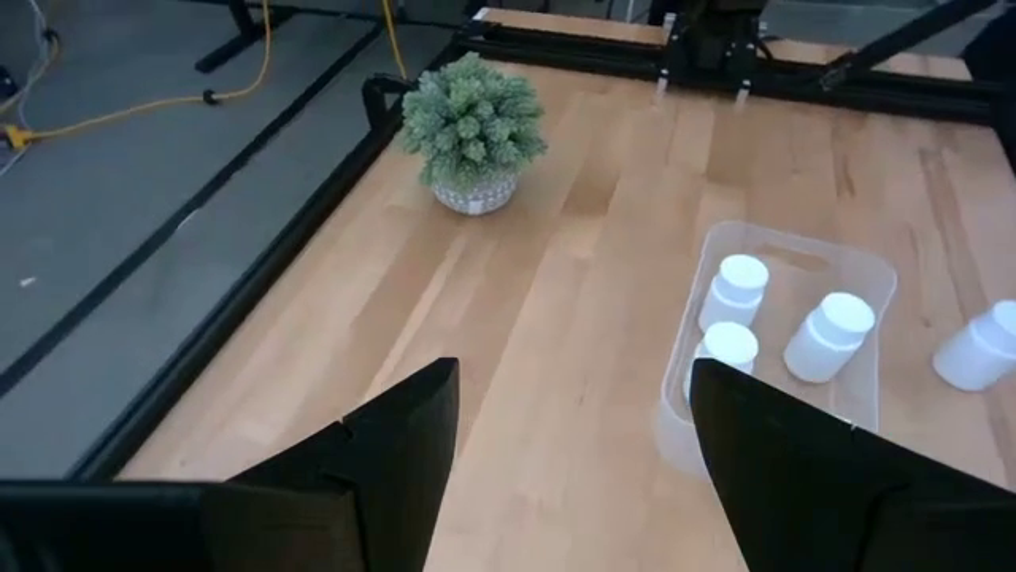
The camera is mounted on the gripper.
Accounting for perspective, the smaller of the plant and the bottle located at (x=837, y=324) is the bottle.
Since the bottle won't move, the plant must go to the right in the image to meet it.
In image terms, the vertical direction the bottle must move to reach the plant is up.
